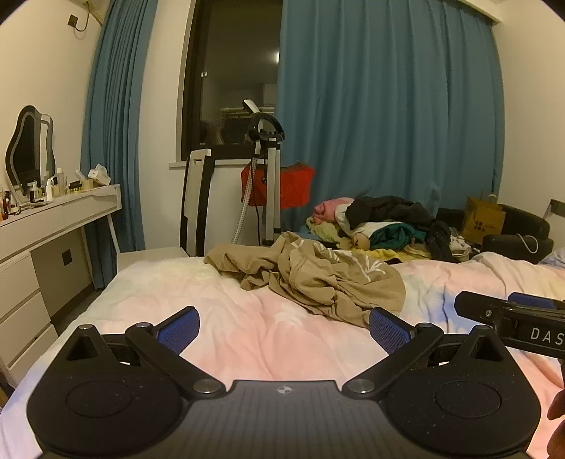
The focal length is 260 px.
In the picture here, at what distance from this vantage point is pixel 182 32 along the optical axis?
1.270 m

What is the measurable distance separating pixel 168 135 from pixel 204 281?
4.653 feet

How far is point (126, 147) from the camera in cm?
141.7

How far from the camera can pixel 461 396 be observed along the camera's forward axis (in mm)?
46

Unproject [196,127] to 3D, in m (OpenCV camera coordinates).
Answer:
(-0.597, -0.816, 1.606)

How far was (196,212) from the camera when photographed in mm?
1131

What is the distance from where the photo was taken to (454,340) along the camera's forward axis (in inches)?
3.13

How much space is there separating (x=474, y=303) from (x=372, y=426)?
0.148 metres

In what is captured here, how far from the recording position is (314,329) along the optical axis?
1.291 ft

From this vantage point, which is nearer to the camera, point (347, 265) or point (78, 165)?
point (347, 265)

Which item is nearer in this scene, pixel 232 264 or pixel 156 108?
pixel 232 264

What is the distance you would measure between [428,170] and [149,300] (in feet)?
5.384

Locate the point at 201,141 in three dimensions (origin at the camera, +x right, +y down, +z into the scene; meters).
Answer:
(-0.562, -0.720, 1.642)

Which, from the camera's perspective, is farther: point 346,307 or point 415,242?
point 415,242

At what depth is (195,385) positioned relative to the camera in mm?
59

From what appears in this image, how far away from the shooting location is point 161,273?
20.31 inches

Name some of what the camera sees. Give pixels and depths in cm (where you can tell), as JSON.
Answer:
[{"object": "crumpled tan garment", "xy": [311, 279], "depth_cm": 44.5}, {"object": "pink bed cover", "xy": [219, 318], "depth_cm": 40.8}, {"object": "chair", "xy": [197, 201], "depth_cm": 111.6}, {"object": "yellow bag", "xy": [482, 219], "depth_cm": 132.0}, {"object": "garment steamer stand", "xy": [268, 177], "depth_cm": 101.6}, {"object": "white dressing table", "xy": [52, 219]}]

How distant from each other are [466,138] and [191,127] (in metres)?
1.915
